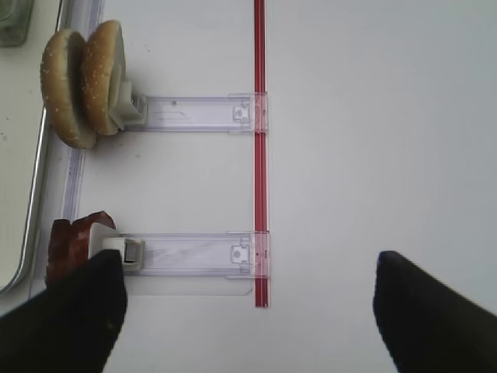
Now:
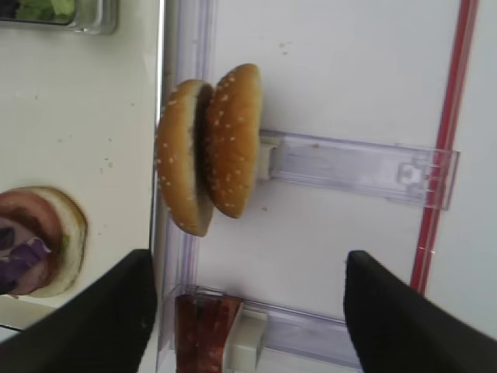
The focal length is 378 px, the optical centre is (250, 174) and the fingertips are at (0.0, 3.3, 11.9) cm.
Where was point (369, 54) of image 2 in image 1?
[205, 44]
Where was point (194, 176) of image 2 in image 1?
[67, 65]
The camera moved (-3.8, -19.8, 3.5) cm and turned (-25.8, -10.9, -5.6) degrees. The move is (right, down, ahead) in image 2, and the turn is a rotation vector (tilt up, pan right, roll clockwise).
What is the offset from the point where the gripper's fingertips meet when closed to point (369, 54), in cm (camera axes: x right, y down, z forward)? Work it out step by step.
Match in image 1: (205, 44)
Lens distortion: small
Without the rotation = (205, 44) rotated by (25.8, 10.9, 5.6) degrees = (303, -202)
Parallax in y = -202 - 54 = -256 px
Pixels from centre = -202 - 174 = -376 px
Depth = (focal length * move down - pixels from centre * move ahead) / parallax = (378 * (-19.8) - (-376) * 3.5) / (-256) = (-7484.4 - (-1316)) / (-256) = -6168.4 / (-256) = 24.1 cm
Right of the camera = (x - centre x) * depth / focal length = (369 - 250) * 24.1 / 378 = 7.6 cm
Down from the camera = (y - centre y) * depth / focal length = (54 - 174) * 24.1 / 378 = -7.7 cm
From the fingertips = (right, down, depth) - fingertips = (7.6, -7.7, 24.1) - (0.0, 3.3, 11.9) = (7.6, -11.0, 12.2) cm
Is that point where the fingertips would close? no
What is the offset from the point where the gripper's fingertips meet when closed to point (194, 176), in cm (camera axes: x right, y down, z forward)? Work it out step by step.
Match in image 1: (67, 65)
Lens distortion: small
Without the rotation = (67, 65) rotated by (25.8, 10.9, 5.6) degrees = (135, -165)
Parallax in y = -165 - 176 = -341 px
Pixels from centre = -165 - 174 = -339 px
Depth = (focal length * move down - pixels from centre * move ahead) / parallax = (378 * (-19.8) - (-339) * 3.5) / (-341) = (-7484.4 - (-1186.5)) / (-341) = -6297.9 / (-341) = 18.5 cm
Right of the camera = (x - centre x) * depth / focal length = (194 - 250) * 18.5 / 378 = -2.7 cm
Down from the camera = (y - centre y) * depth / focal length = (176 - 174) * 18.5 / 378 = 0.1 cm
From the fingertips = (right, down, depth) - fingertips = (-2.7, 0.1, 18.5) - (0.0, 3.3, 11.9) = (-2.7, -3.2, 6.6) cm
Is that point where the fingertips would close? no
